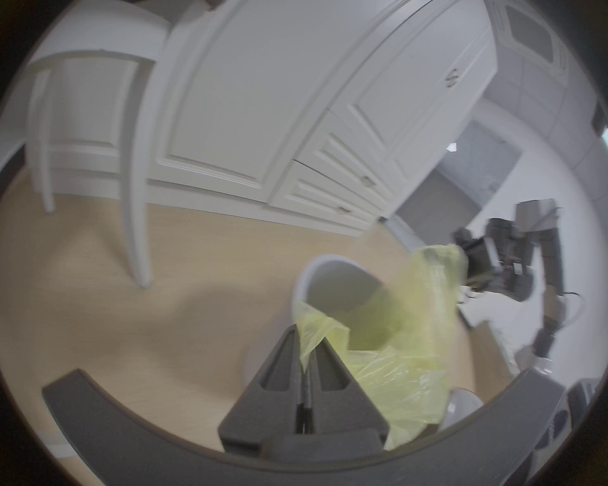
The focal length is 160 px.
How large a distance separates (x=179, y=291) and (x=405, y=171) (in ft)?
3.561

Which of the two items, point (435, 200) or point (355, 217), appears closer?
point (355, 217)

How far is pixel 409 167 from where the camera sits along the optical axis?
2.527 feet

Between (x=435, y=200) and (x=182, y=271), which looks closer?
(x=182, y=271)

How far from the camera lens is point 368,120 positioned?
46.0 centimetres

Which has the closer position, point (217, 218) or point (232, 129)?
point (232, 129)

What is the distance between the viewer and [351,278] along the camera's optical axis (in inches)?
10.15

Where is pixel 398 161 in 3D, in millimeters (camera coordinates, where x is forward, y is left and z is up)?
(695, -470, 406)

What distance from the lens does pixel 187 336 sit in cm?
23.0

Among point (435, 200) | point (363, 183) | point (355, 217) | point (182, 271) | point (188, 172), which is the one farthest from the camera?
point (435, 200)

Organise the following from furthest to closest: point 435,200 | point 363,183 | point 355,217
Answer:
point 435,200 → point 355,217 → point 363,183

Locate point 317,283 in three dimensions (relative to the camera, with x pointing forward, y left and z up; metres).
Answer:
(0.228, -0.019, -0.056)

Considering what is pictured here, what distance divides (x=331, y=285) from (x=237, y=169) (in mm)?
392

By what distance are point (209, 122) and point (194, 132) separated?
4.3 cm

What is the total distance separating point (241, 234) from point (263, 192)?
0.512 feet

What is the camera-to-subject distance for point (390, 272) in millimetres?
1089

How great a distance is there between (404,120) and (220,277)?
862mm

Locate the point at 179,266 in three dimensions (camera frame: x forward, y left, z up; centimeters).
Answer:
(31.1, 27.8, -5.2)

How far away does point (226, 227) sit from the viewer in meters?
0.489

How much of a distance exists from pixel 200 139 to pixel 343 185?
1.753 ft

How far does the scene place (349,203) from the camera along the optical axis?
0.777 meters

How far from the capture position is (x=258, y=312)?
354 mm

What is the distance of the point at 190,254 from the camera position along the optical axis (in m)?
0.349
